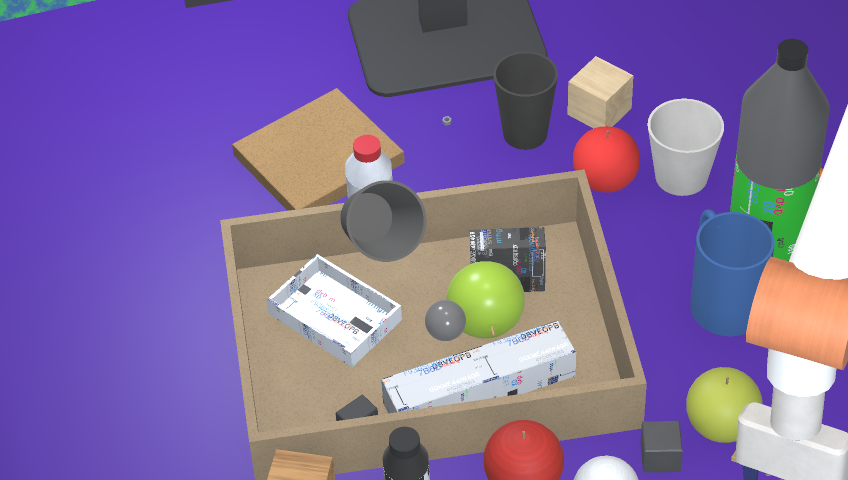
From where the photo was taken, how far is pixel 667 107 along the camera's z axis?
2.397m

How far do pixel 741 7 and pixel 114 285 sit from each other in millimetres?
843

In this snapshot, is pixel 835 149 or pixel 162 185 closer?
pixel 835 149

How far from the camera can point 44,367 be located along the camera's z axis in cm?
227.7

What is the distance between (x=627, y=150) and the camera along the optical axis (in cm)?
237.6

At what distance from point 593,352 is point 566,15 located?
0.529 meters

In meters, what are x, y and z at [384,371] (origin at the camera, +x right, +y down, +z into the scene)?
(-0.042, 0.138, 2.255)

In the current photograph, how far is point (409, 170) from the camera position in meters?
2.452

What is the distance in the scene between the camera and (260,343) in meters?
2.286

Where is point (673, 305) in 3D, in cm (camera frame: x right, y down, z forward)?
(26.8, 7.0, 230.6)

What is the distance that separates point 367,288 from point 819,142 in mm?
502

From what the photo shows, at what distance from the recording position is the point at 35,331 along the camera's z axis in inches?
90.96

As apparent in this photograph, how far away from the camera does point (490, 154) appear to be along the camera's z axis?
8.085 feet

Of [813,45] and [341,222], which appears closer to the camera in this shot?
[341,222]

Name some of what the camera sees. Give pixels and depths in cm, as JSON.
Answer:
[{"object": "cube", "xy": [661, 446], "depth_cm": 213.6}, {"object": "cup", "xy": [525, 97], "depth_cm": 238.9}]

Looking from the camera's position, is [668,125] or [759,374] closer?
[759,374]

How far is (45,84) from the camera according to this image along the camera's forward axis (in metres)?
2.565

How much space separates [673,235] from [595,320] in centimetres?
15.3
